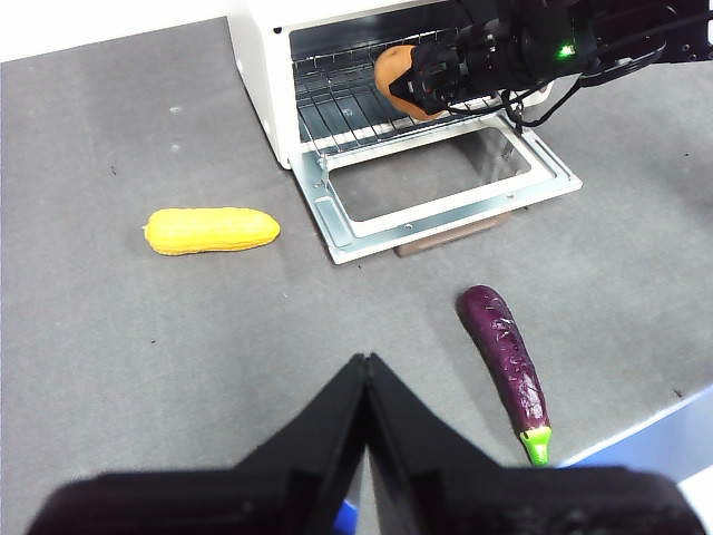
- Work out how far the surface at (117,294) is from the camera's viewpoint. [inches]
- It's about 20.3 in away.
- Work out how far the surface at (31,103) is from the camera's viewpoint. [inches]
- It's about 26.4 in away.
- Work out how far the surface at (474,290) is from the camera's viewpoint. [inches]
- It's about 19.6 in away.
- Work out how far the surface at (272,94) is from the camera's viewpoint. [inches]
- It's about 19.9 in away.
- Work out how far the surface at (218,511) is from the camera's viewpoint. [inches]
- It's about 2.0 in away.
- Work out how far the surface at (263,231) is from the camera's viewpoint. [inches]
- It's about 21.1 in away.
